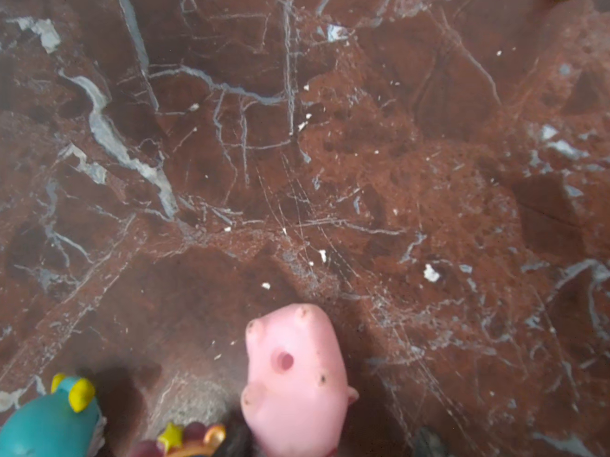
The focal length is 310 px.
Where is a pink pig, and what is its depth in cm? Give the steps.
Pixel: (298, 395)
Endpoints: (242, 407), (344, 368)
Size in pixels = √((344 - 242)² + (407 - 368)²) = 109 px
Actual size ≈ 3.2 cm
Depth = focal length · actual size / size in pixels = 310 · 3.2 / 109 = 9.1 cm
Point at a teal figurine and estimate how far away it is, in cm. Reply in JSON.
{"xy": [50, 436], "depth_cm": 10.1}
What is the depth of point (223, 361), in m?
0.122
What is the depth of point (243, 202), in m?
0.140
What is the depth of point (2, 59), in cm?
19.6
